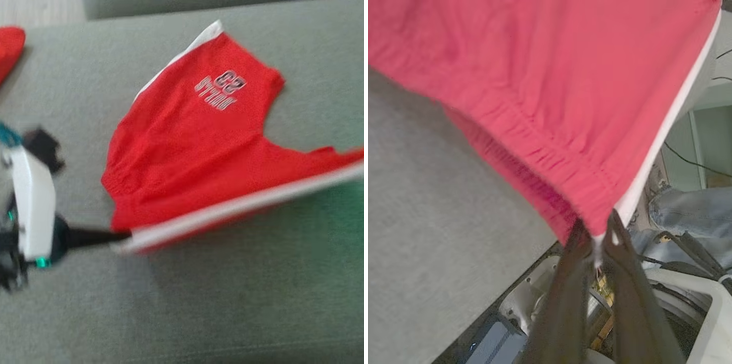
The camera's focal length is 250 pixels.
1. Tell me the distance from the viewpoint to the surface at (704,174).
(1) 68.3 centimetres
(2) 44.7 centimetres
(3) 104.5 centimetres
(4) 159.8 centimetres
3
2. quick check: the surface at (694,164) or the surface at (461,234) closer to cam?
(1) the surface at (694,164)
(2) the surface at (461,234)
2
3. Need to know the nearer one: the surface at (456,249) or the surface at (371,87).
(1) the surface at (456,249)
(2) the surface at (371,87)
2
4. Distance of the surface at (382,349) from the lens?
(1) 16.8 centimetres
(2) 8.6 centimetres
1
